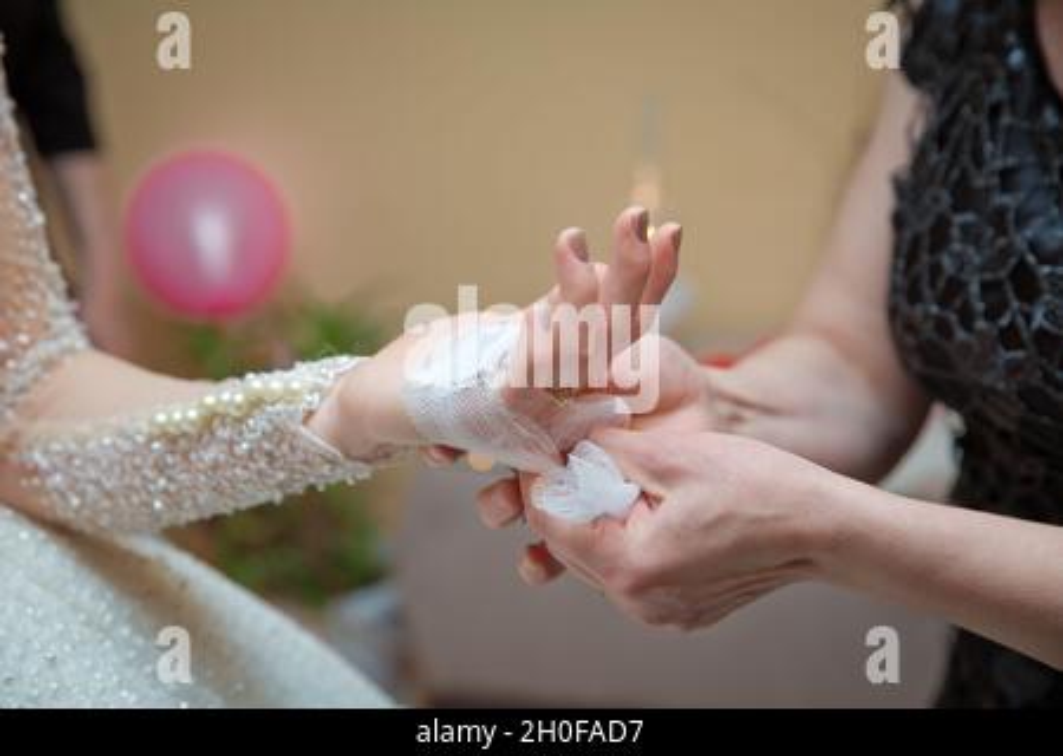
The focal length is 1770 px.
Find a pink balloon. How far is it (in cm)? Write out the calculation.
Pixel: (206, 235)
Edge pixels: (159, 164), (253, 305)
Size in pixels = sqrt((253 - 159)**2 + (305 - 164)**2) = 169 px
Real size ~ 24.0 cm
Distance from the camera = focal length * real size / size in pixels = 1770 * 24.0 / 169 = 251.4 cm
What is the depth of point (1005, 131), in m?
1.398
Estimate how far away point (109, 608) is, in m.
1.403
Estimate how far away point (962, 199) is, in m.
1.416
